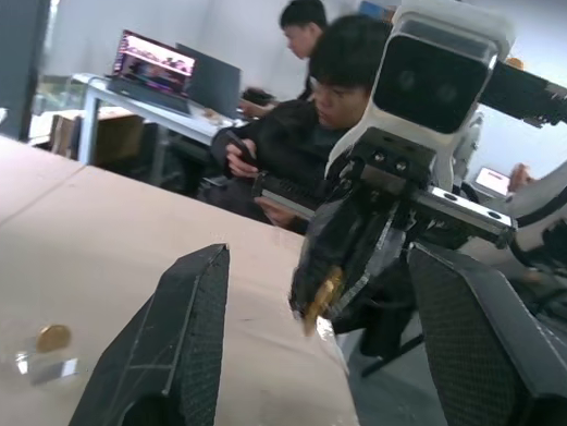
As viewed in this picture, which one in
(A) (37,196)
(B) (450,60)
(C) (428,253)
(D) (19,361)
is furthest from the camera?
(A) (37,196)

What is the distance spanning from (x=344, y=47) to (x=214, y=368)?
92.9cm

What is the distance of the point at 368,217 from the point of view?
182 mm

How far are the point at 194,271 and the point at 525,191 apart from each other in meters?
0.36

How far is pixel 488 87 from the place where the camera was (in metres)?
0.19

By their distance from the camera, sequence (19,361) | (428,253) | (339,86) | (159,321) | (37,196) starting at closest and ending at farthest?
(159,321)
(428,253)
(19,361)
(37,196)
(339,86)

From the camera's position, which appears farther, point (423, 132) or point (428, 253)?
point (423, 132)

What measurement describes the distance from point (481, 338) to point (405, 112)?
0.498 feet

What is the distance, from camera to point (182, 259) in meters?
0.09

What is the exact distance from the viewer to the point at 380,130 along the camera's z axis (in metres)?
0.21

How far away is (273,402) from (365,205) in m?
0.24

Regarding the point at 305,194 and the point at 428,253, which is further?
the point at 305,194

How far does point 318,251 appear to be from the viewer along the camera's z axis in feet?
0.55

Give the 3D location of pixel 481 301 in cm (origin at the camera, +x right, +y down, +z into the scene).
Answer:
(3.2, 1.4, 6.9)

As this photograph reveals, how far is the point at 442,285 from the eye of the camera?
8.3cm

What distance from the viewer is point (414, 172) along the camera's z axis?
196 millimetres

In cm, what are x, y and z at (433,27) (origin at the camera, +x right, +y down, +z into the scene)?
(6.0, -7.4, 17.4)

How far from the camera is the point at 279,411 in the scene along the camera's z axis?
0.35m

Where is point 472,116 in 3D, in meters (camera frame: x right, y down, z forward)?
(0.085, -0.043, 0.194)

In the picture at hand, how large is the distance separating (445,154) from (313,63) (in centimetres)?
78.7

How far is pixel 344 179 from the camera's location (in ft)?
0.65

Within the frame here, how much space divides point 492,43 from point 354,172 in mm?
75

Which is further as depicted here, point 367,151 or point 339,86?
point 339,86
